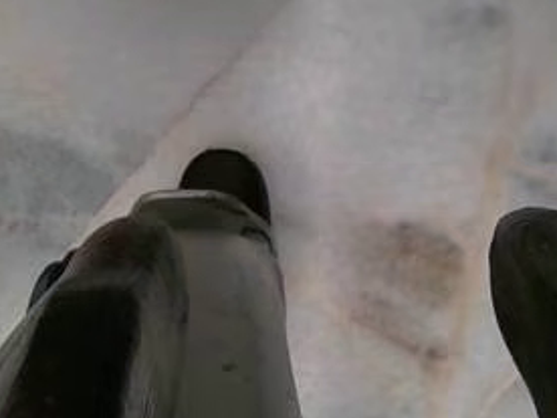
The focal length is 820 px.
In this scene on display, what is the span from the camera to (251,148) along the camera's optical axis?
2.060 ft

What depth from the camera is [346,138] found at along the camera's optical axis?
0.628m

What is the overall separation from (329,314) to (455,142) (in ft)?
0.541

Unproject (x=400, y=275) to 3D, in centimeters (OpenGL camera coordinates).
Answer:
(9.4, -5.2, -64.0)

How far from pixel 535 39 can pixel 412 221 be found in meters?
0.167

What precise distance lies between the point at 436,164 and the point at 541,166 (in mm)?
81

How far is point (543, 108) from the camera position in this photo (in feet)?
2.060

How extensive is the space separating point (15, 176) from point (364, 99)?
0.277m

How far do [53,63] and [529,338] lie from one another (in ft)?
1.895

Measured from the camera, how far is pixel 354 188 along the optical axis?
63.2 centimetres

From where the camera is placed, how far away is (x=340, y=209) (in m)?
0.634

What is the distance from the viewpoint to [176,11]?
2.020 feet

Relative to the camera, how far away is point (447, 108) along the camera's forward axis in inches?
24.68

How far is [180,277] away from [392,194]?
1.788 ft

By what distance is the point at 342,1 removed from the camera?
617mm

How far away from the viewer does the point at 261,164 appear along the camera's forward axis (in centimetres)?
63.0

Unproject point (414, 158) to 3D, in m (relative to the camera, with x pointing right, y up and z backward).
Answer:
(0.104, 0.039, -0.631)

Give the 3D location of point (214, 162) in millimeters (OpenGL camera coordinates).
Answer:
(-49, 35, -612)
